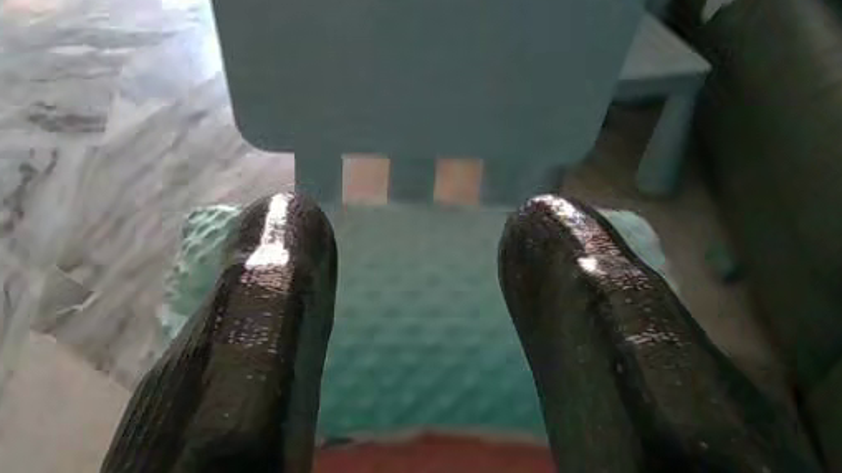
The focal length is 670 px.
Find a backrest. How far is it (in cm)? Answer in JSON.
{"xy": [409, 53], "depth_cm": 62.2}
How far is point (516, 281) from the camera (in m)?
0.096
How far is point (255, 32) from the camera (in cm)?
61.0
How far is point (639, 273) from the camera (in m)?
0.074
